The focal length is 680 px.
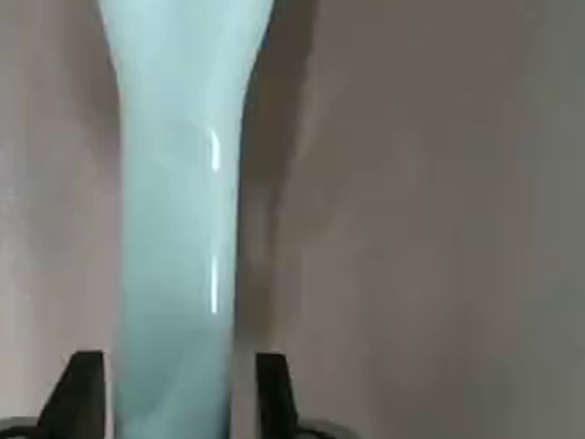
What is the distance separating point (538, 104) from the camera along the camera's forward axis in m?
0.189

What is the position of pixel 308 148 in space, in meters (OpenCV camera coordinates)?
(0.004, -0.020, 0.188)

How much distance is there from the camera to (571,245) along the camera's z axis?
0.686ft

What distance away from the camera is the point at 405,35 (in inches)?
6.98

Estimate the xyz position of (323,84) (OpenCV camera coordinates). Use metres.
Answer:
(0.008, -0.036, 0.181)

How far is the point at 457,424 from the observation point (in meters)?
0.235

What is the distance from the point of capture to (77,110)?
0.583 ft

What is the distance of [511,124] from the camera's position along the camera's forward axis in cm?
19.1

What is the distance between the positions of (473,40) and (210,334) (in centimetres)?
10.4

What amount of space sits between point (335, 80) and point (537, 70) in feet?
0.176

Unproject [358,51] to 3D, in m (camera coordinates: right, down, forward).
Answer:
(0.017, -0.045, 0.178)

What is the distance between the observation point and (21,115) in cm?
17.7

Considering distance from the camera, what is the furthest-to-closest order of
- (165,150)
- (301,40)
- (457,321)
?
(457,321) → (301,40) → (165,150)

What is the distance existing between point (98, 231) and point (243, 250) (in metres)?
0.043

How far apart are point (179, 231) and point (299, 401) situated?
11.2 cm

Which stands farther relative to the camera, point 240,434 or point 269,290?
point 240,434

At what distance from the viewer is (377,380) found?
0.225m

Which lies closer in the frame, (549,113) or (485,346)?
(549,113)

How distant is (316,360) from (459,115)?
0.289ft

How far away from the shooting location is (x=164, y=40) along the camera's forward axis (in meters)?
0.123

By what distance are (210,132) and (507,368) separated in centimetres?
14.3

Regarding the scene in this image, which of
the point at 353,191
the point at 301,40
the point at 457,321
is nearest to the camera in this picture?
the point at 301,40

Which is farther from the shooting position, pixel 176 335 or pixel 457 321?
pixel 457 321
